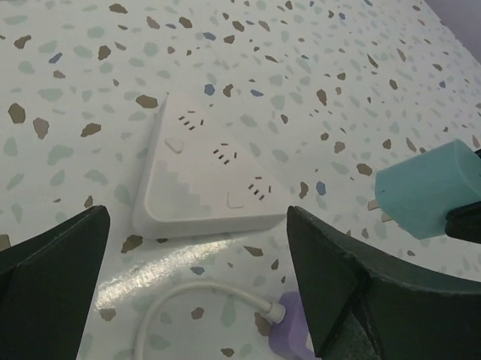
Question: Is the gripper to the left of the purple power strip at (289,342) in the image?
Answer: Yes.

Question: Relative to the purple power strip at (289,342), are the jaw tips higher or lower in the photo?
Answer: Higher.

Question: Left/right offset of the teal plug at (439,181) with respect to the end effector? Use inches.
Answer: 4.3 inches to the right.

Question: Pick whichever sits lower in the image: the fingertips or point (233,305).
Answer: Point (233,305).

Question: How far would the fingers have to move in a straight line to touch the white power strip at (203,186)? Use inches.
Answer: 4.2 inches.

